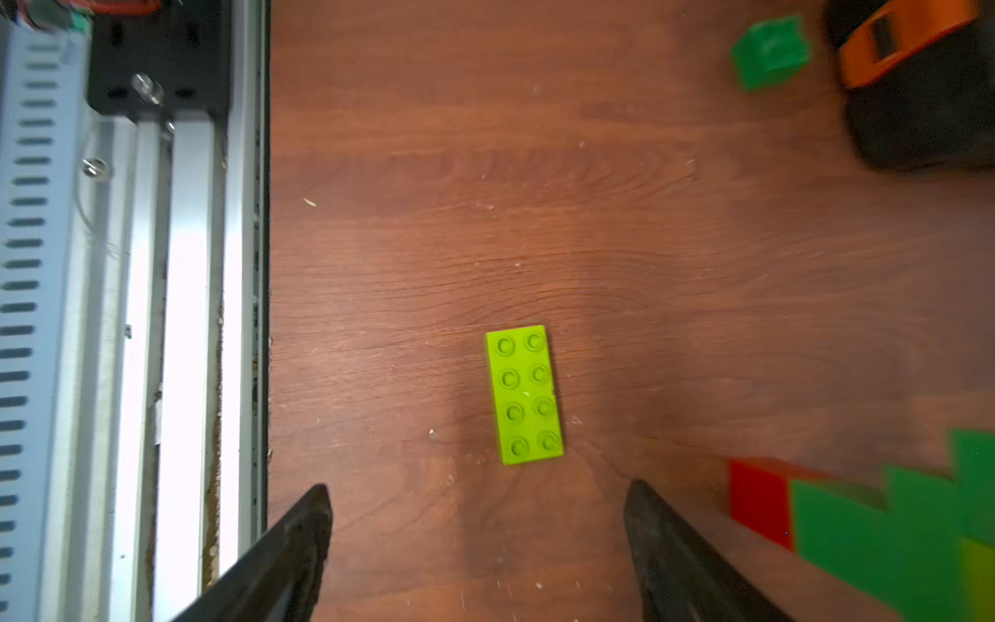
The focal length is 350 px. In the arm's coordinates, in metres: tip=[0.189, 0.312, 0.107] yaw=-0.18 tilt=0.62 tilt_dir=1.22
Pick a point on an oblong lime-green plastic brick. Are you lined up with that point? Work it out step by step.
Oblong lime-green plastic brick: pixel (525, 394)
Going straight down, the gripper lands at: (460, 430)
Offset right in the picture ≈ 0.035 m
Offset up in the picture ≈ 0.019 m
Picture right, in the arm's axes = (cos(yaw), sin(yaw)) = (cos(-0.18), sin(-0.18)) = (0.984, -0.179)
Picture up, in the arm's axes = (-sin(yaw), cos(yaw)) = (0.179, 0.984)
Move = offset right * picture right + offset up * picture up = 0.035 * (0.984, -0.179) + 0.019 * (0.179, 0.984) = (0.038, 0.012) m
Goal = tip + move = (0.189, 0.312) + (0.038, 0.012) = (0.227, 0.324) m
Distance to move = sqrt(0.038^2 + 0.012^2) = 0.040 m
Lined up (within 0.02 m)? 0.040 >= 0.02, so no
